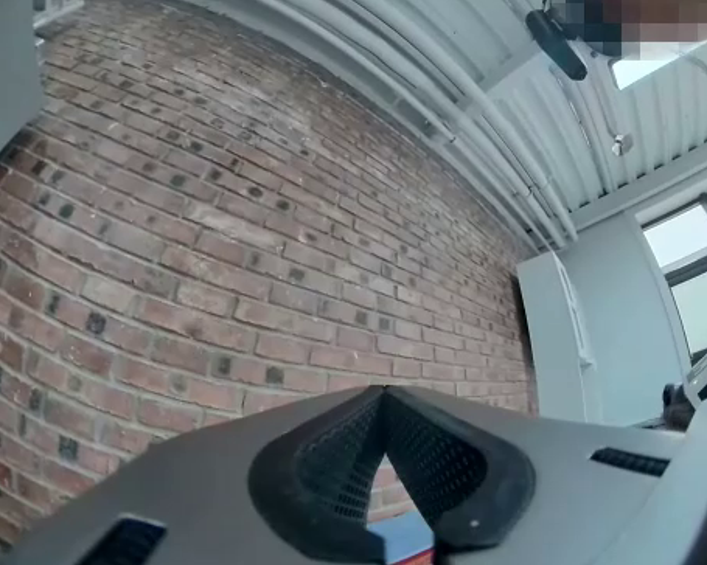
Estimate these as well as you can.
Tell me the distance from the viewpoint to the surface at <501, 208>. Answer in a sentence.
Answer:
The distance between the lens and the surface at <501, 208> is 170.7 cm.
Compute the depth of the surface at <395, 149> in camera coordinates. Answer in a sentence.
Answer:
The z-distance from the camera to the surface at <395, 149> is 104.9 cm.
Find the depth of the surface at <462, 160>. Answer in a sentence.
Answer:
The distance between the lens and the surface at <462, 160> is 137.6 cm.
